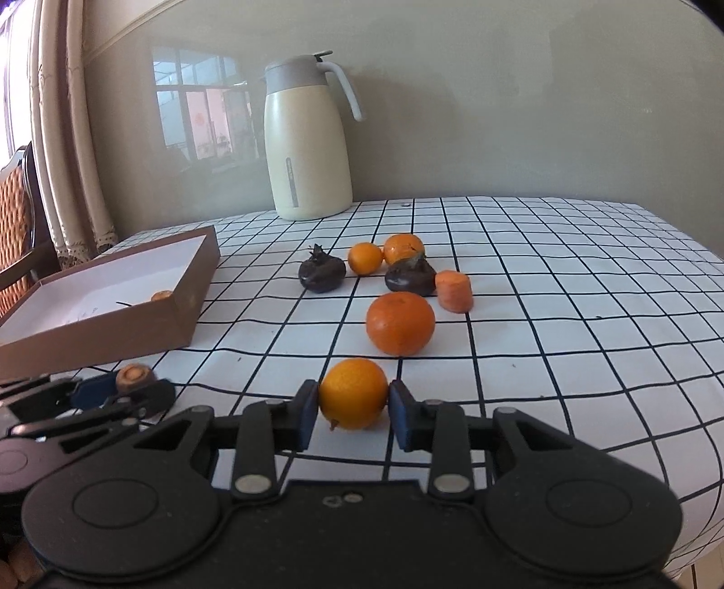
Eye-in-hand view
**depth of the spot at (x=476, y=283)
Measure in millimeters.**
About 284 millimeters.

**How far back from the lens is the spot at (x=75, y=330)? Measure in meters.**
Approximately 0.217 meters.

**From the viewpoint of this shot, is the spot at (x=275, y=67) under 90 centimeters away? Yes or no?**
Yes

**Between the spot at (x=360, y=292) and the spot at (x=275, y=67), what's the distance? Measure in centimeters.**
39.7 centimeters

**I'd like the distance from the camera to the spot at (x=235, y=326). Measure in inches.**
Approximately 10.6 inches.

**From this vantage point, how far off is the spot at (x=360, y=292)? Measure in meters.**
About 0.298 meters from the camera.

